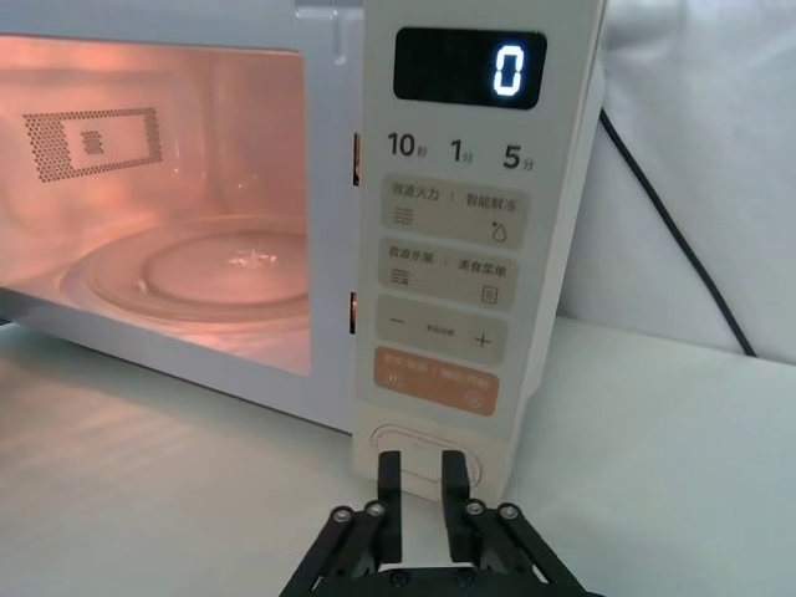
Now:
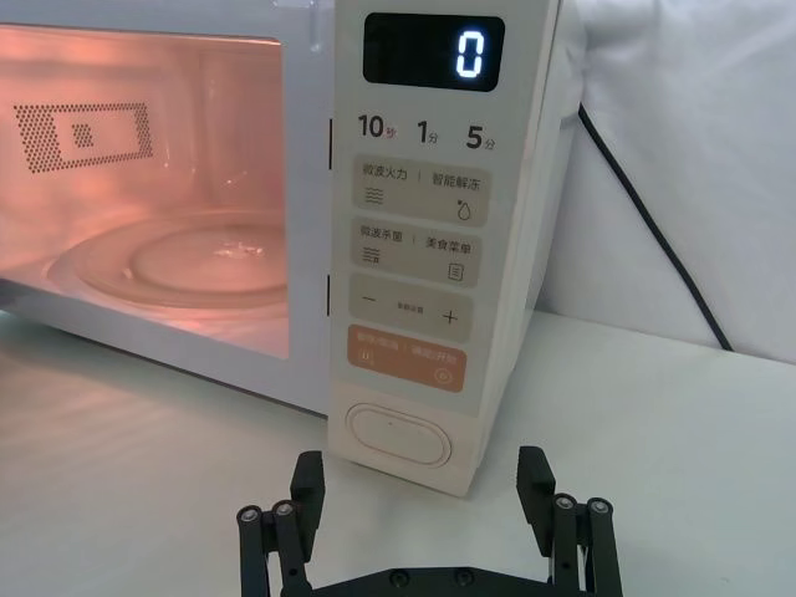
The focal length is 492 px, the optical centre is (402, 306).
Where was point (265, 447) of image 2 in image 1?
[286, 465]
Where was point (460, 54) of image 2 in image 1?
[498, 70]
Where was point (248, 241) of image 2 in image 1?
[261, 249]
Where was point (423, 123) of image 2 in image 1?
[457, 142]
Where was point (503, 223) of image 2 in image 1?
[540, 245]
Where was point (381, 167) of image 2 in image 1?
[411, 186]
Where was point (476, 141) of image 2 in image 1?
[514, 161]
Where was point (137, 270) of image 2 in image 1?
[151, 282]
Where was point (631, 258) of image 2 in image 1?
[651, 262]
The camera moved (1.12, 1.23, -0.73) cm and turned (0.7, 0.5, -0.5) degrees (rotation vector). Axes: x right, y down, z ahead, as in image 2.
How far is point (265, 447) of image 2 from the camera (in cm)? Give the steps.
In image 1: (286, 465)
Lens distortion: small
With the camera's turn undone = (286, 465) rotated by (-0.7, -0.5, 0.5) degrees = (280, 471)
Parallax in y = 471 - 447 = 24 px
Pixels from centre = 471 - 306 = 165 px
Depth = (focal length * move down - pixels from centre * move ahead) / parallax = (492 * 1.23 - 165 * (-0.73)) / 24 = (605.16 - (-120.45)) / 24 = 725.61 / 24 = 30.2 cm
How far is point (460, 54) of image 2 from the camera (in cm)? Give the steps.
In image 1: (498, 70)
Lens distortion: small
With the camera's turn undone = (498, 70) rotated by (-0.7, -0.5, 0.5) degrees = (495, 79)
Parallax in x = 495 - 460 = 35 px
Pixels from centre = 495 - 402 = 93 px
Depth = (focal length * move right - pixels from centre * move ahead) / parallax = (492 * 1.12 - 93 * (-0.73)) / 35 = (551.04 - (-67.89)) / 35 = 618.93 / 35 = 17.7 cm
